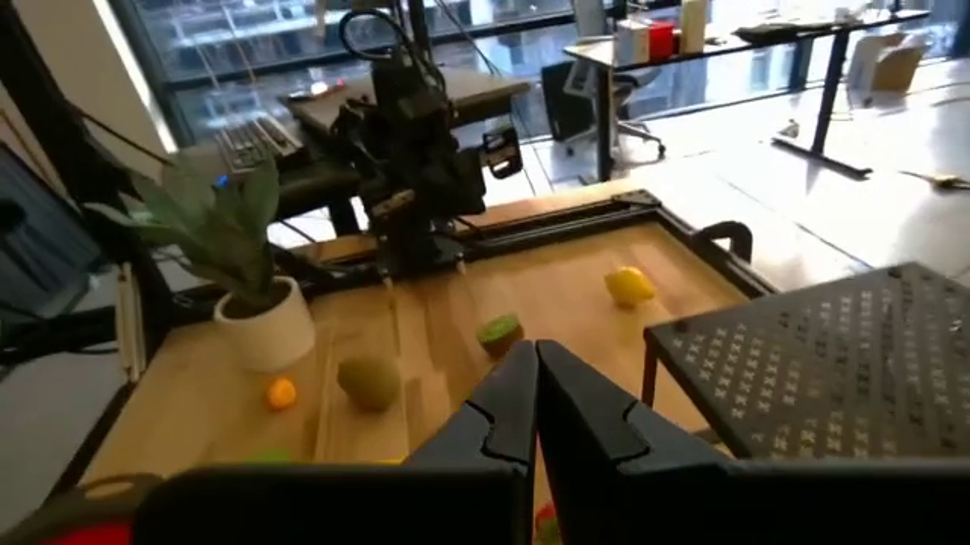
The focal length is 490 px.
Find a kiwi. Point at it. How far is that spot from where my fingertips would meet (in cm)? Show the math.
Where the fingertips would meet: pixel (543, 357), depth: about 10.9 cm
Kiwi: pixel (367, 377), depth: about 48.2 cm
Ahead = object depth - fingertip depth = 48.2 - 10.9 = 37.3 cm
Right of the fingertips: about -13.6 cm
Down from the fingertips: about 8.4 cm
Straight-line distance = sqrt(ahead^2 + right^2 + down^2) = sqrt(37.3^2 + (-13.6)^2 + 8.4^2) = 40.6 cm
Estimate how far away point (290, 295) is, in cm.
56.7
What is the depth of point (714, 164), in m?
3.12
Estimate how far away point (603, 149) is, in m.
2.85
